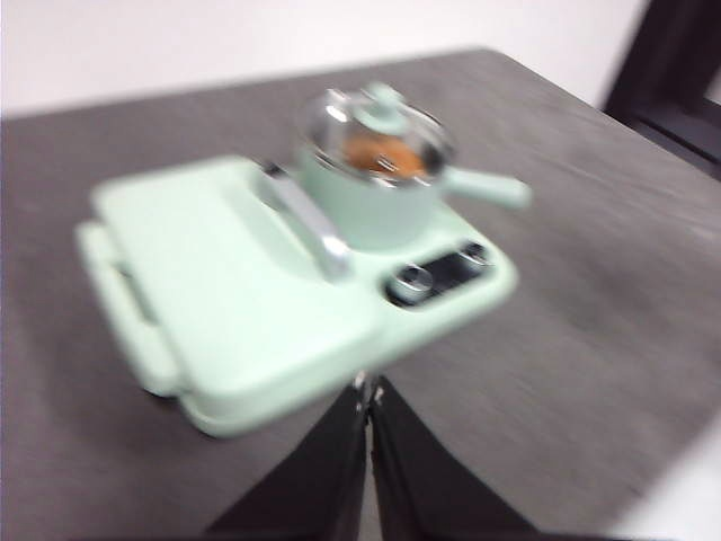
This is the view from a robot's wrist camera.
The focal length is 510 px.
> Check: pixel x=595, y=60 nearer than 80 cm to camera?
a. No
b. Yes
a
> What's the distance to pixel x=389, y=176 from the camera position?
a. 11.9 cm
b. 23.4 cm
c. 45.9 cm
c
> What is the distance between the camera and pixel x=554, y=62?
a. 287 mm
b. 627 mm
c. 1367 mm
c
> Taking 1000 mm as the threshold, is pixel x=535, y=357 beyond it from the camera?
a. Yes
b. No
b
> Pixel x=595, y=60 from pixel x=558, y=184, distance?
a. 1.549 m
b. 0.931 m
b
